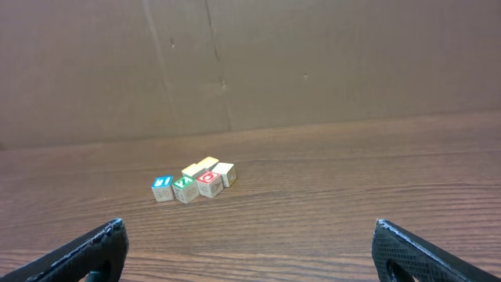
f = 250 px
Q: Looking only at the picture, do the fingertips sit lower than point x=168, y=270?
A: No.
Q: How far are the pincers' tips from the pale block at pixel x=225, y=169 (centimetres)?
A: 34.1 cm.
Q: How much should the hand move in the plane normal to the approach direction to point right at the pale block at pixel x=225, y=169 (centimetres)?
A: 4.2 cm to the left, 15.4 cm down.
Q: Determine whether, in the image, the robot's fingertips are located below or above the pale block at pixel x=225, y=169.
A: Below.
